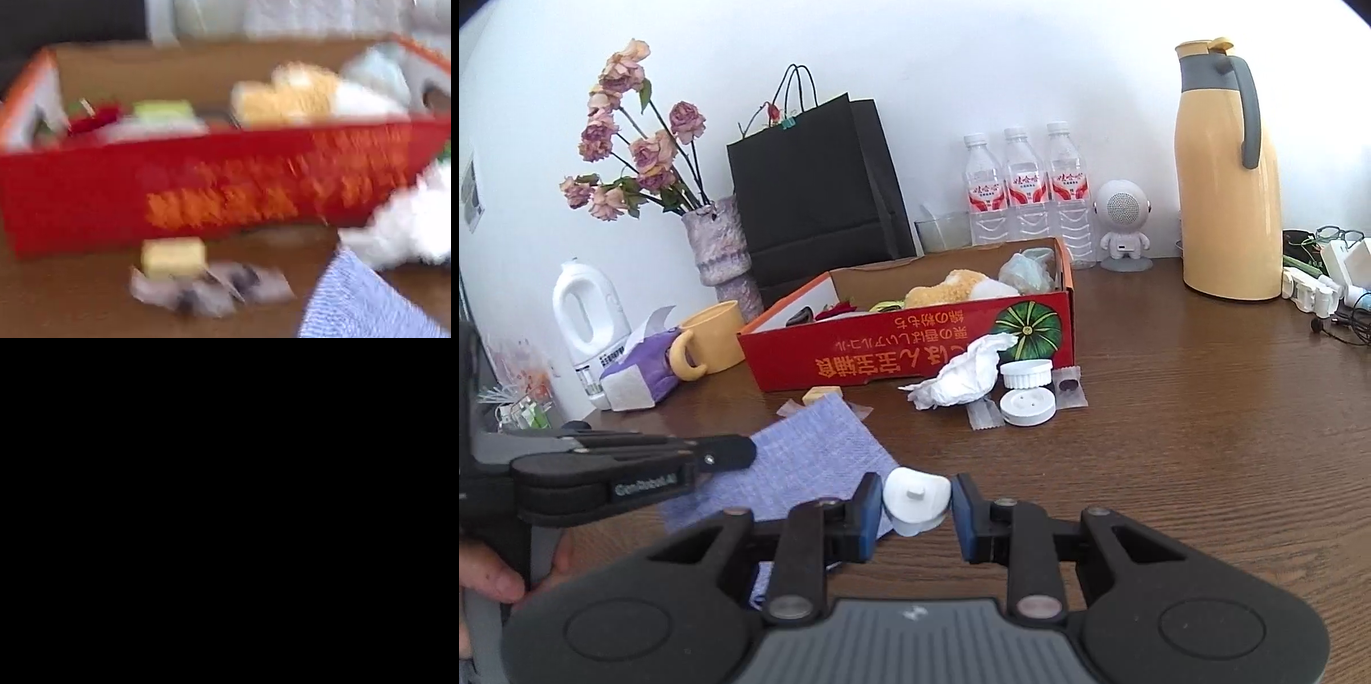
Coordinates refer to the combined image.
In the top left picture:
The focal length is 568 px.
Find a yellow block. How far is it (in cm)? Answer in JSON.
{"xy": [174, 256], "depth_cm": 29.8}
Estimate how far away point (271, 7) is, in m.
0.58
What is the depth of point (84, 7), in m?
0.47
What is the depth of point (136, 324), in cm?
26.6
